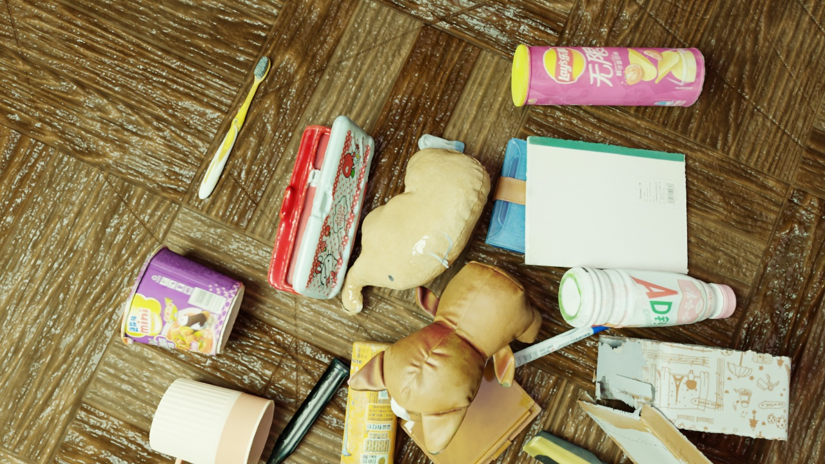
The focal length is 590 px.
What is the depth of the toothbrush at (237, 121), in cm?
71.2
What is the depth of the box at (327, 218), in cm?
66.3
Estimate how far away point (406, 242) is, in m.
0.618
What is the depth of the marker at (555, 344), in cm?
68.0
